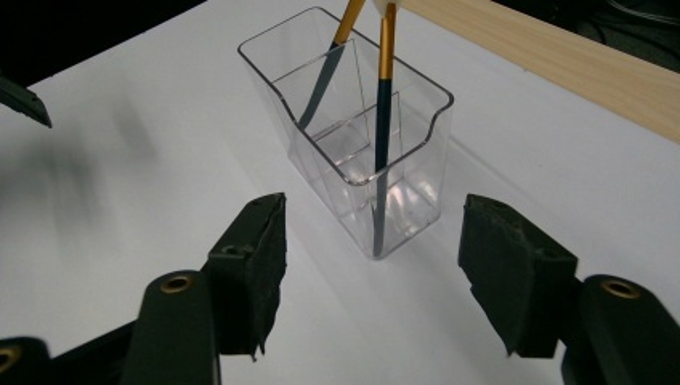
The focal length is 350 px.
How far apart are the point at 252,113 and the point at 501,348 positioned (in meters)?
0.28

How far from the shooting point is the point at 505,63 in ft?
1.03

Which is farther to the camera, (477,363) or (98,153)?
(98,153)

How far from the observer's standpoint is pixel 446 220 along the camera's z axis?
237 millimetres

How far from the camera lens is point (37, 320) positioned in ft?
0.83

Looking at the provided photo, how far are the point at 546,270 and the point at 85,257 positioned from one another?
32.4 cm

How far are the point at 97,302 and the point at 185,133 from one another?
165 mm

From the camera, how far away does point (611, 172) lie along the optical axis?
23.4cm

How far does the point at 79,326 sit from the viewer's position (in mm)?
244

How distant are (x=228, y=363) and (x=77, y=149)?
29.1 centimetres

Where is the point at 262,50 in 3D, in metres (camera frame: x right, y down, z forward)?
(-0.050, -0.091, 0.224)

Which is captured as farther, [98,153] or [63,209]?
[98,153]

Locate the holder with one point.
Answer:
[361,135]

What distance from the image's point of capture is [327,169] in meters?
0.18

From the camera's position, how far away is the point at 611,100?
29.5cm

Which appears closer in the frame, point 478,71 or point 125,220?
point 125,220

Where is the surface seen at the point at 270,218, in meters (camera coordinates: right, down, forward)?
(-0.017, 0.006, 0.085)

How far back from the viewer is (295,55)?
0.24 meters
